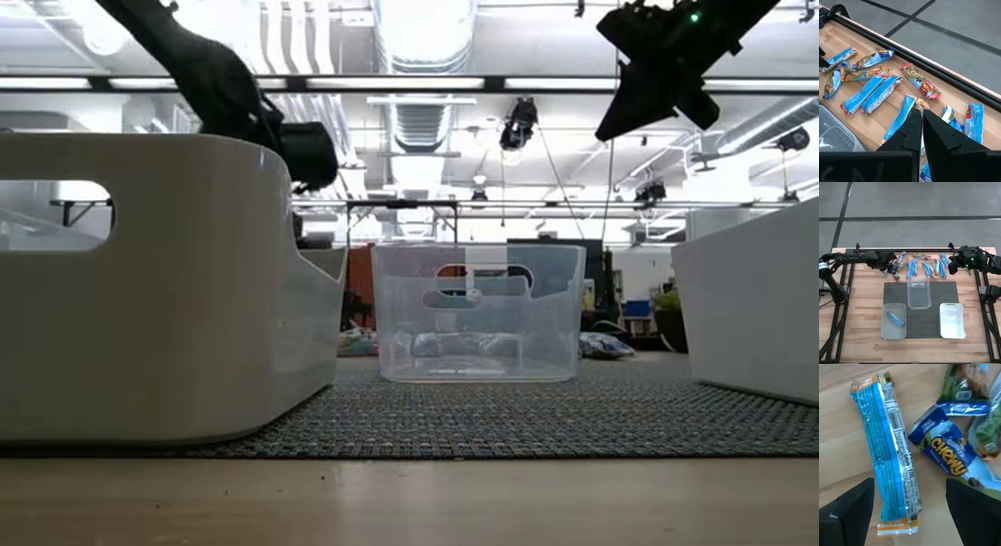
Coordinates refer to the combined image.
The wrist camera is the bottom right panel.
Q1. Could you tell me how far to the left or right the dark blue wrapper at (947, 447) is from the fingers? (Unit: centimetres)
A1. right: 3

Q2. In its own camera frame, must the tool tip rise or drop to point straight at the dark blue wrapper at (947, 447)?
A2. up

Q3. From the wrist camera, does the long blue bar at (890, 477) show up left or right of the gripper?
A3. left

Q4. How far into the scene is the dark blue wrapper at (947, 447), counting from the camera? (Unit: centimetres) Number only.
A4. 12

Q5. Would the gripper still be short of the long blue bar at (890, 477) after advancing 3 cm in the direction it points? Reply YES or NO.
A5. NO.

